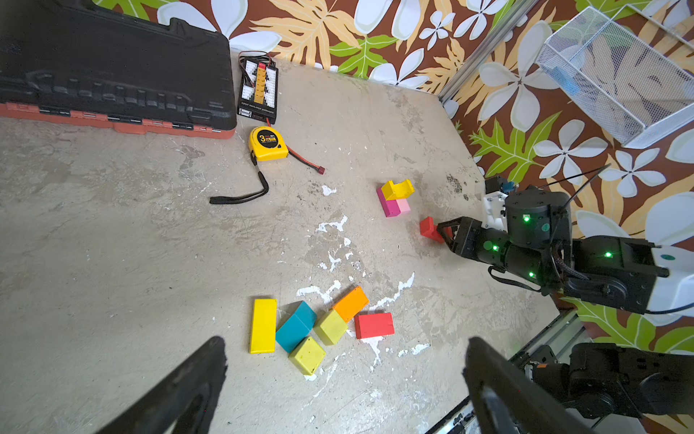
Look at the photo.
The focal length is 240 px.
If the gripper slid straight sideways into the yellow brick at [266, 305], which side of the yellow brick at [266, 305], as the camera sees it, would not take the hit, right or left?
left
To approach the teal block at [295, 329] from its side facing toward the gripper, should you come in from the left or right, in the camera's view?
right
